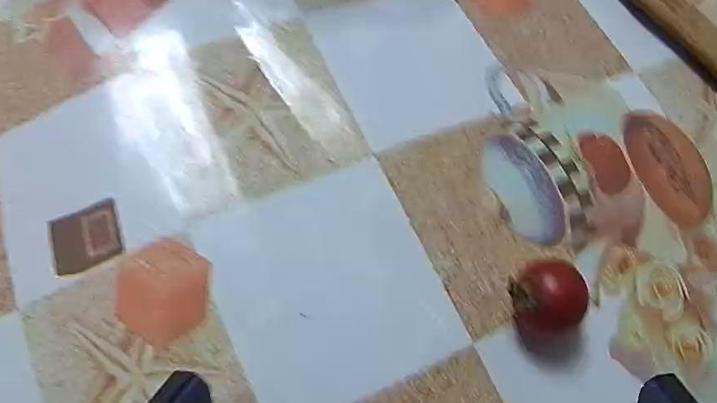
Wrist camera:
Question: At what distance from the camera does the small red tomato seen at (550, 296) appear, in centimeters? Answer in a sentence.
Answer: The depth of the small red tomato seen at (550, 296) is 13.5 centimeters.

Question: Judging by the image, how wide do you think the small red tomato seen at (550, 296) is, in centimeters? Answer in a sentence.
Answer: A grasp on the small red tomato seen at (550, 296) requires a jaw opening of about 2.2 centimeters.

